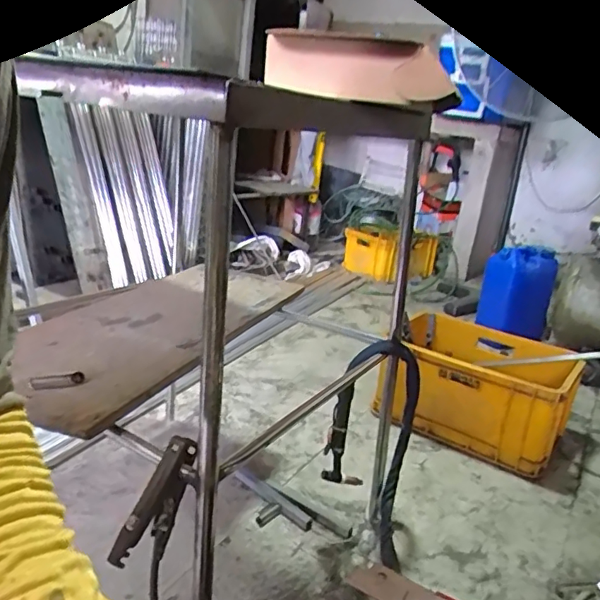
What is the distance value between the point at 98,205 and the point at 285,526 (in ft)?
6.079

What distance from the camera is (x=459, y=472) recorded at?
1.480m

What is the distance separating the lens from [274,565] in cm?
109.3

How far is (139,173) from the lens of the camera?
266.0 centimetres

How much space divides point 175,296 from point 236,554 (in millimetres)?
572

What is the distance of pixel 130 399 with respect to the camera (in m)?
0.754

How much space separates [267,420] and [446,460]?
521mm

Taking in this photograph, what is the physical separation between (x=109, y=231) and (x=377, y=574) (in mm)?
2247

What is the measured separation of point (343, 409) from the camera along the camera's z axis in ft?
3.641

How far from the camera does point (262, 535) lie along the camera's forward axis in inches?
46.38

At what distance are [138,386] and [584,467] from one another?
1.426 m

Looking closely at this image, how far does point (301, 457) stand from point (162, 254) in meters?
1.507

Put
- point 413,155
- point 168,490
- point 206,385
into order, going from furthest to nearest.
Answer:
point 413,155 > point 168,490 > point 206,385

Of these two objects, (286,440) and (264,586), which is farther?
(286,440)

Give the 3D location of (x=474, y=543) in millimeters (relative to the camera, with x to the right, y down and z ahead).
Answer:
(392, 547, 1229)

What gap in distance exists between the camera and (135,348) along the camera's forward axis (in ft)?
3.025

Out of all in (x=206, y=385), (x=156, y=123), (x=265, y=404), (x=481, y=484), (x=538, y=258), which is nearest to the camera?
(x=206, y=385)

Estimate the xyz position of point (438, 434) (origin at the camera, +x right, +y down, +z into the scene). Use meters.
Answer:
(0.412, 0.400, 1.623)

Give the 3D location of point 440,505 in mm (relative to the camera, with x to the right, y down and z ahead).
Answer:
(358, 522, 1389)

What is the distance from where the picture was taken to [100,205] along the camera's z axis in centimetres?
253.2

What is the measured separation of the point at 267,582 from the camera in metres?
1.039

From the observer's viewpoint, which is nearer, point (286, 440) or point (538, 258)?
point (286, 440)

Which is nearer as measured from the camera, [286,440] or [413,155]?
[413,155]
